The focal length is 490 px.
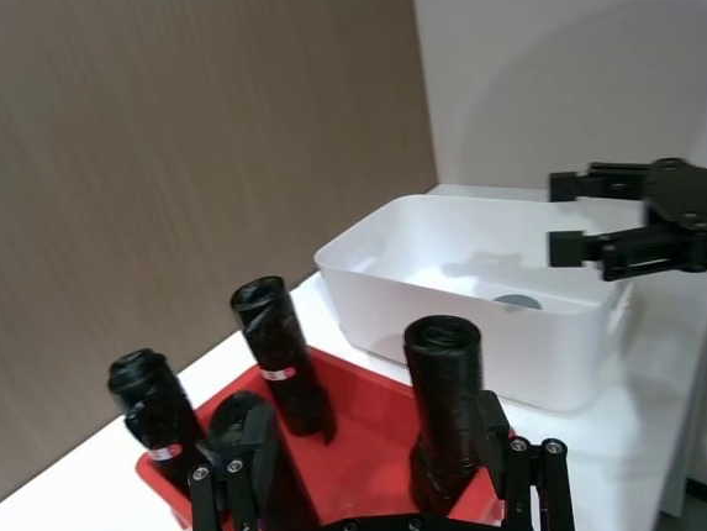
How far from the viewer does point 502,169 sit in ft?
2.897

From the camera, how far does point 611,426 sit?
0.417 m

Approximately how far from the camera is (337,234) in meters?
0.787

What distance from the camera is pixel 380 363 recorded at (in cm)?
54.1

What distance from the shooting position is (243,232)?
25.45 inches

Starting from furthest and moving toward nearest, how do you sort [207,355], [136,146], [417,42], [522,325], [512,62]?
[417,42]
[512,62]
[207,355]
[136,146]
[522,325]

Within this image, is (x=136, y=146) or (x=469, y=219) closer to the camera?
(x=136, y=146)

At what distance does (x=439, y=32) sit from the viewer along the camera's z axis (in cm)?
82.4

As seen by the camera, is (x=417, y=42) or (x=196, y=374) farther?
(x=417, y=42)

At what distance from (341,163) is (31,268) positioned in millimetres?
451

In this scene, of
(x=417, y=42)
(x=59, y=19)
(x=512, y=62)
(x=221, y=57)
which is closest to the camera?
(x=59, y=19)

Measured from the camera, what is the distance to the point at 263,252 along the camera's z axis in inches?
26.63

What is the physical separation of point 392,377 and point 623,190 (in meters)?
0.302

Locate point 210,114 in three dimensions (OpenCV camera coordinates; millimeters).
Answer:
(-172, -182, 580)

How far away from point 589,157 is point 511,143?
13.0 centimetres

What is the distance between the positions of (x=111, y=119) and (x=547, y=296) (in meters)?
0.527

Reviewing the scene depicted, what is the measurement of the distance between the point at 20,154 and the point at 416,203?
1.431 ft

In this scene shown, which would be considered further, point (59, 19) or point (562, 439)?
point (59, 19)

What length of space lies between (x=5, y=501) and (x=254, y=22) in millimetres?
591

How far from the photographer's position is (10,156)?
0.434m

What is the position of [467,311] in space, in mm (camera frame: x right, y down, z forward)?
(97, 40, 418)

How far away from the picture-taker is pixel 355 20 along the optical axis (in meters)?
0.735

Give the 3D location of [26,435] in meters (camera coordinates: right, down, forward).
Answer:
(-0.325, 0.169, 0.481)
